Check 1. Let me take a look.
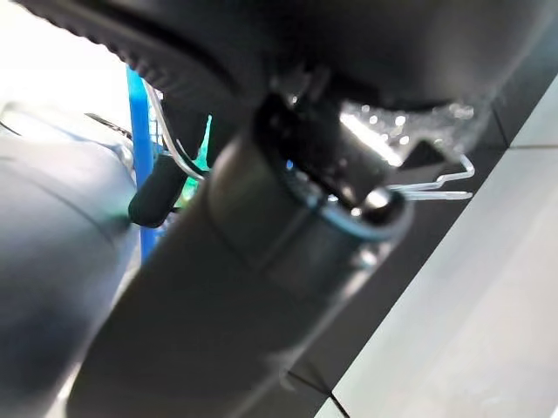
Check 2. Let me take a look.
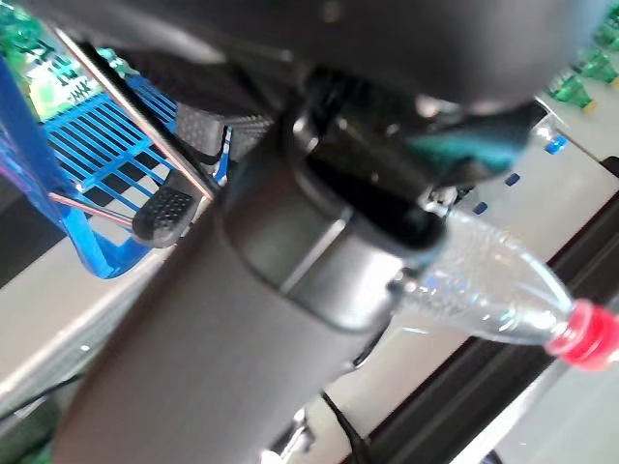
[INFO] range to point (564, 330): 0.14m
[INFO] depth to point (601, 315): 0.14m
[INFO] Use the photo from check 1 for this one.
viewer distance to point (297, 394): 0.58m
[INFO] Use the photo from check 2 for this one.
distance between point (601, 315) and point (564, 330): 0.02m
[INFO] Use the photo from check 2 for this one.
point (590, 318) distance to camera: 0.14m
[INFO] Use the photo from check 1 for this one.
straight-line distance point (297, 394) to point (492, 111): 0.80m
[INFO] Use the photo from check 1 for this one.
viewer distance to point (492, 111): 0.62m
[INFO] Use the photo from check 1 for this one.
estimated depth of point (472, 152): 0.63m
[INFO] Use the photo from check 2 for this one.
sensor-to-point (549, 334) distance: 0.14m
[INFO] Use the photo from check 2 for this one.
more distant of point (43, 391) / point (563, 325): Point (43, 391)
